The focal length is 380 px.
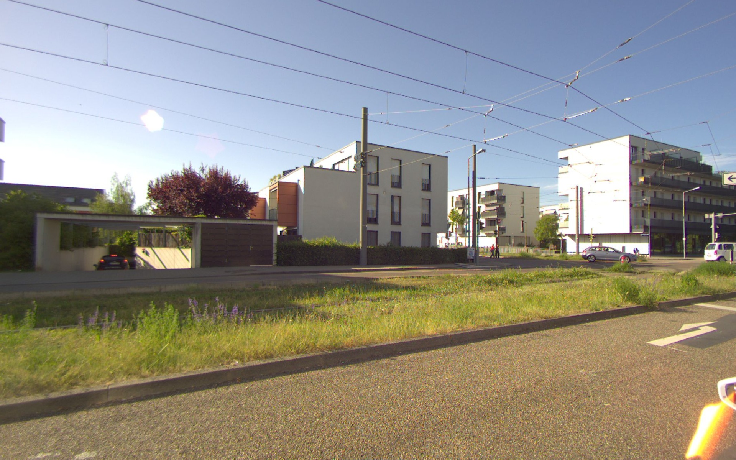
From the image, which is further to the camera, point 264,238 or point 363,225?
point 363,225

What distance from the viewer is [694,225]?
58743 mm

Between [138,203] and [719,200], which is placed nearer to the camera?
[138,203]

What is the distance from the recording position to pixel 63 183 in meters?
60.7

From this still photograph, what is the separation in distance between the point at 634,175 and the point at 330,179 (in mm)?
48759

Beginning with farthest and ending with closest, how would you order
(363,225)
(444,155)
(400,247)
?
(444,155), (363,225), (400,247)

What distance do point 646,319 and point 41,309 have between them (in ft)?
37.7

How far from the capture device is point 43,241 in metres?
17.5

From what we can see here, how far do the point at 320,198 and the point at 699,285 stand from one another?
21.7 metres

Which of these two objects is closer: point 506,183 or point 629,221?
point 629,221

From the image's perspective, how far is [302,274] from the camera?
1596 centimetres

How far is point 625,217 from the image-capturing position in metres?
52.9

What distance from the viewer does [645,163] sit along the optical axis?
54455 millimetres

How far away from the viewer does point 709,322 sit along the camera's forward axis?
6767mm

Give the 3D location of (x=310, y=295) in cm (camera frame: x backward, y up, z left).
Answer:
(-965, -155, 154)

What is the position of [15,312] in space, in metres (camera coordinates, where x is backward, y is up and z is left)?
(-7.25, -1.47, 6.83)

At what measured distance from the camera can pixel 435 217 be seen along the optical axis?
3343 cm

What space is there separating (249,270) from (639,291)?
15.3 m

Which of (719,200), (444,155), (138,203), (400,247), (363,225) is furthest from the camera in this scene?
(719,200)

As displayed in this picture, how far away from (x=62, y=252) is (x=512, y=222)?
239 ft

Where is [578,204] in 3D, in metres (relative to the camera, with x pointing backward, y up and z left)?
(-58.88, 4.17, -32.43)

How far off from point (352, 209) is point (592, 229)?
44.8 metres

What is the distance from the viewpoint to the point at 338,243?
24.0m
